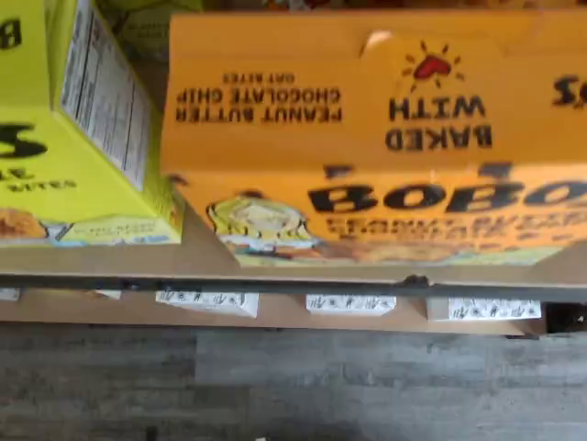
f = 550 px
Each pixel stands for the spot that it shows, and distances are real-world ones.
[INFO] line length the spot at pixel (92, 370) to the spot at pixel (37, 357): 10.8 cm
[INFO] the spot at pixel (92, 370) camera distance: 101.8 cm
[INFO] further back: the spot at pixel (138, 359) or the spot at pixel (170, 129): the spot at pixel (138, 359)
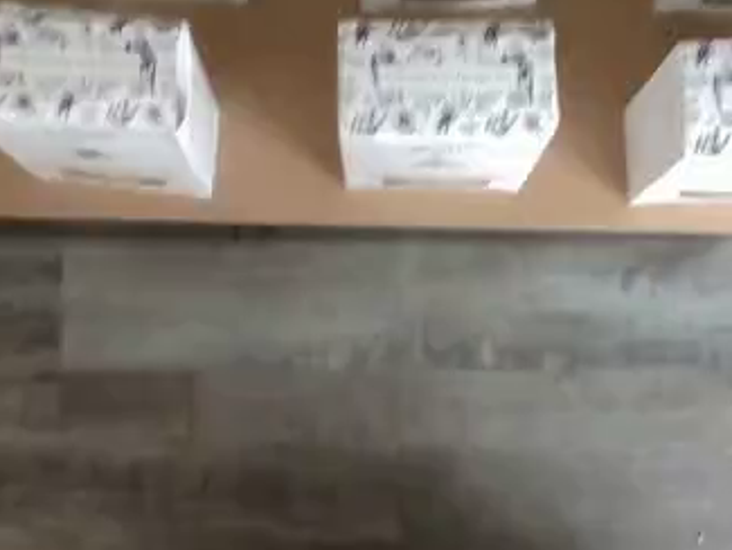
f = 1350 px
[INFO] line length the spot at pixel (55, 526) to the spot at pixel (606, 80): 50.8 cm
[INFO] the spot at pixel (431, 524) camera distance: 98.5 cm
